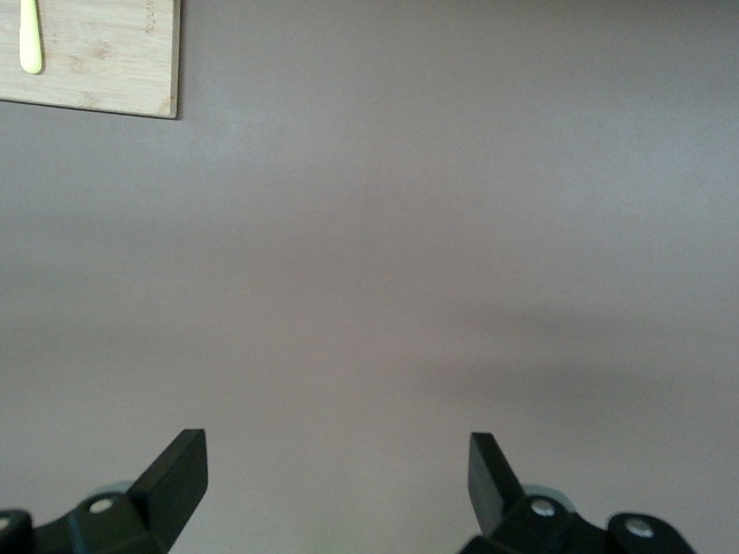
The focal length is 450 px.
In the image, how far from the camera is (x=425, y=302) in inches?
22.27

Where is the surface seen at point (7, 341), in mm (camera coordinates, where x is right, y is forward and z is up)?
(-487, 591, -83)

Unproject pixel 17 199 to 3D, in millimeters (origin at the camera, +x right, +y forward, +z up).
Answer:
(-446, 556, 100)

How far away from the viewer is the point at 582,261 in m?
0.551

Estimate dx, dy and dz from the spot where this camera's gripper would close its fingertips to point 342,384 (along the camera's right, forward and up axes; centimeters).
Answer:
(-2.9, 42.5, -8.0)

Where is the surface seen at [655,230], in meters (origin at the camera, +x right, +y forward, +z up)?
(0.346, 0.541, 0.059)

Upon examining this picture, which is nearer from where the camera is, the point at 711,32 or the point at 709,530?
the point at 711,32

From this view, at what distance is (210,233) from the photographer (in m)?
0.558

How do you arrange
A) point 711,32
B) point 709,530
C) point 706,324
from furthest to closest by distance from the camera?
point 709,530 > point 706,324 > point 711,32

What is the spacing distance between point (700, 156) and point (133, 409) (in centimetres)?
78.8

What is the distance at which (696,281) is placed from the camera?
0.551m

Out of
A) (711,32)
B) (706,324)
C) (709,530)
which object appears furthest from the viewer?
(709,530)

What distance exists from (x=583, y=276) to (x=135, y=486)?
0.549 m

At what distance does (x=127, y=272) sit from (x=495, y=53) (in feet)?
1.721

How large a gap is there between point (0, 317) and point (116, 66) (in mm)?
364

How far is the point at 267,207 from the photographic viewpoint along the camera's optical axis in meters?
0.550

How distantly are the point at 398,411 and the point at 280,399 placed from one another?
15.9 cm

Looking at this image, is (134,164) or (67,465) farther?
(67,465)

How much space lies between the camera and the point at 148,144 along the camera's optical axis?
540mm

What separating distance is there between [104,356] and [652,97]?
75.6cm

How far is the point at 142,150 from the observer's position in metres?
0.542

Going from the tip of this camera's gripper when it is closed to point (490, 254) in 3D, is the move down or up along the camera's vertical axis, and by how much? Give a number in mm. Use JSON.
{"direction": "up", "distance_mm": 90}

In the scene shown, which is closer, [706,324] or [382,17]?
[382,17]

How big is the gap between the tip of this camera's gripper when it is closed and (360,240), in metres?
0.405

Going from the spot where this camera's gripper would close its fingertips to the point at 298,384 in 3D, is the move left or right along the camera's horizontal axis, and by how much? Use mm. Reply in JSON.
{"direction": "left", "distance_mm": 87}

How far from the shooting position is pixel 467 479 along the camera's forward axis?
1.993ft

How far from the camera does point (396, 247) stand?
1.819 feet
